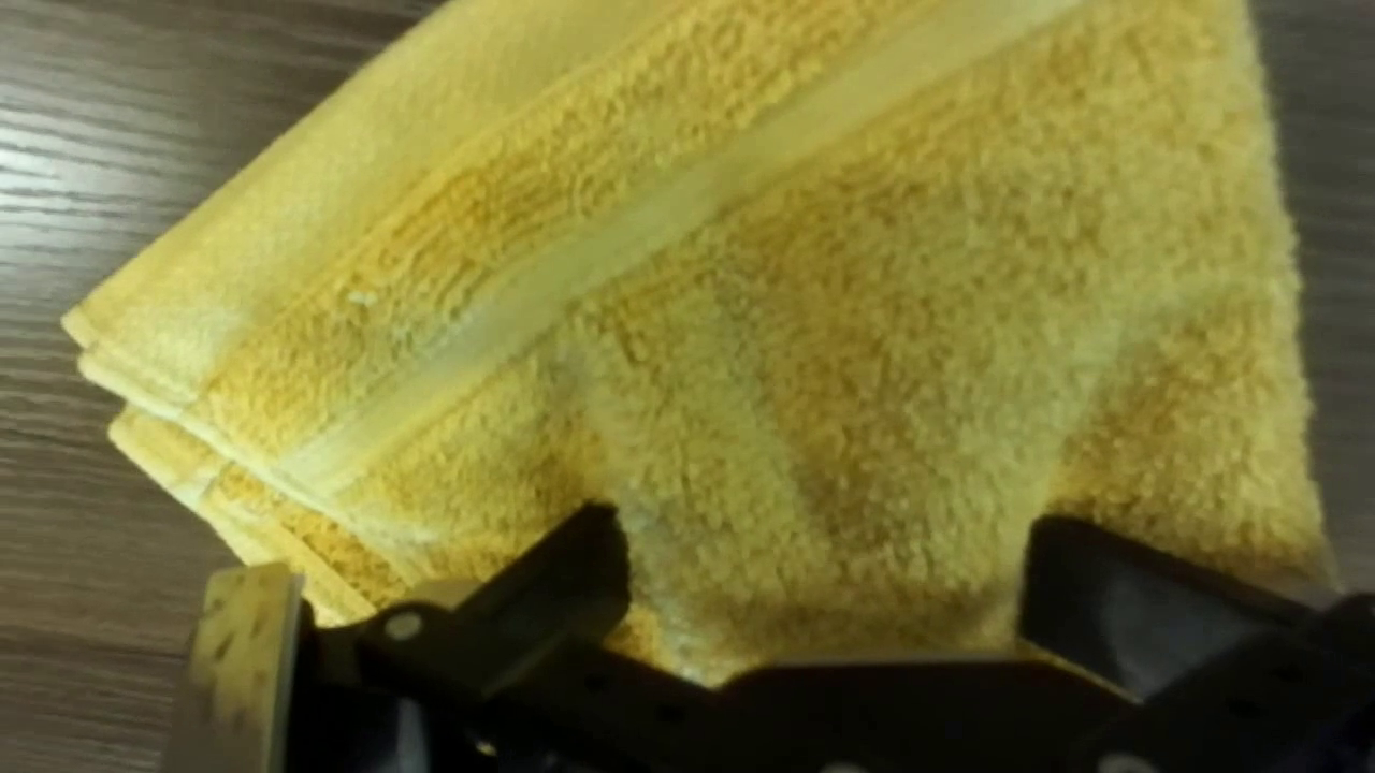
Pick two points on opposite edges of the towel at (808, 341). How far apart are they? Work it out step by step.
Actual size ≈ 19.7 cm
Endpoints: (75, 341), (1298, 341)
Size in the image = 1298 − 75 = 1223 px
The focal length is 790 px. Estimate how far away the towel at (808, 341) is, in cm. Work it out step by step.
Distance from the camera = focal length × actual size ÷ size in the image = 790 × 19.7 ÷ 1223 = 12.7 cm
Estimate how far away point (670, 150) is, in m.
0.113
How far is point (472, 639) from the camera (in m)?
0.096
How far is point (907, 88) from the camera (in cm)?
10.9
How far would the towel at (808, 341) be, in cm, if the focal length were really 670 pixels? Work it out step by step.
Distance from the camera = focal length × actual size ÷ size in the image = 670 × 19.7 ÷ 1223 = 10.8 cm
